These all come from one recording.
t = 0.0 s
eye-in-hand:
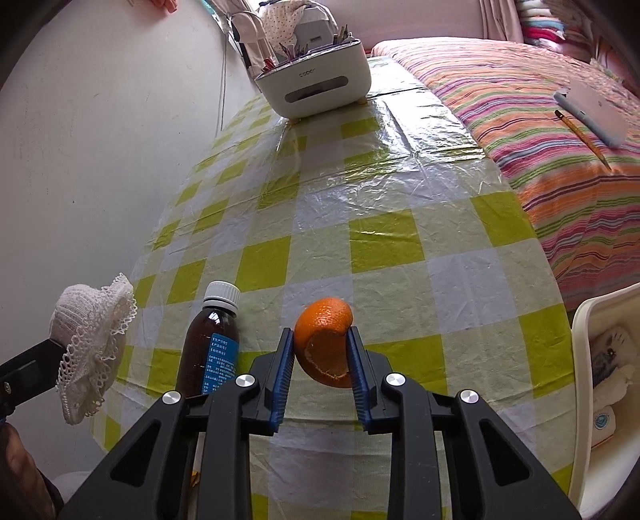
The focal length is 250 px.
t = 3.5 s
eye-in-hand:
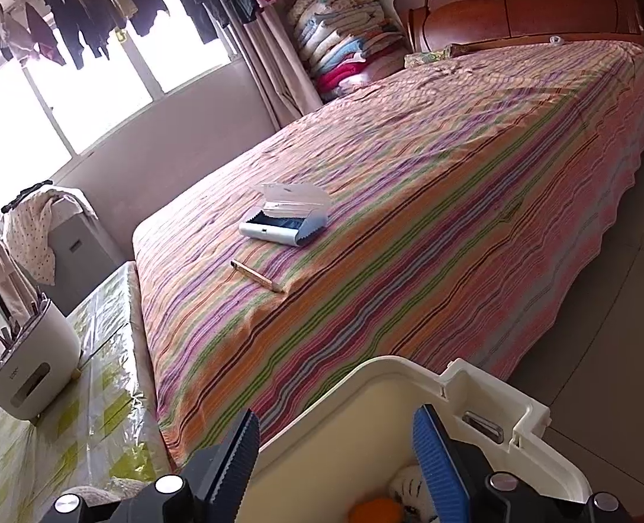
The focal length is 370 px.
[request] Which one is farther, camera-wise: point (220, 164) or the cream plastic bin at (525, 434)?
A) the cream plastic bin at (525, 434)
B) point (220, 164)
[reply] B
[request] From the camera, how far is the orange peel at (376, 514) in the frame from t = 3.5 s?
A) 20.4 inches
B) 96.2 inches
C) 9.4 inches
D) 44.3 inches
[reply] C
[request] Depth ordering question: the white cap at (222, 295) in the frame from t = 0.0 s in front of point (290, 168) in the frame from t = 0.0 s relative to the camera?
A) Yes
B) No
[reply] A
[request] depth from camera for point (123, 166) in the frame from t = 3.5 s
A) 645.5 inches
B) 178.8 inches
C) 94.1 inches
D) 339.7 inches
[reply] C
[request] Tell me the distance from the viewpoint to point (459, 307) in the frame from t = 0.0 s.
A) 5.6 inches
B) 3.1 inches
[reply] A
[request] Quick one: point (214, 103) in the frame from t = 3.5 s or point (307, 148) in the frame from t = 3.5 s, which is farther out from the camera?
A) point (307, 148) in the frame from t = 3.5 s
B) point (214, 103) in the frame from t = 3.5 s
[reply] B
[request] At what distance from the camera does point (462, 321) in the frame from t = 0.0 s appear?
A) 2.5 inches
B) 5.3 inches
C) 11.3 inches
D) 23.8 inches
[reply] B
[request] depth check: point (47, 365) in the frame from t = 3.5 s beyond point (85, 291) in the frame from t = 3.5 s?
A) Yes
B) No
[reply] B
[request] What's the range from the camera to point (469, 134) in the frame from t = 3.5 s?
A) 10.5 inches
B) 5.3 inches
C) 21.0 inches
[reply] C
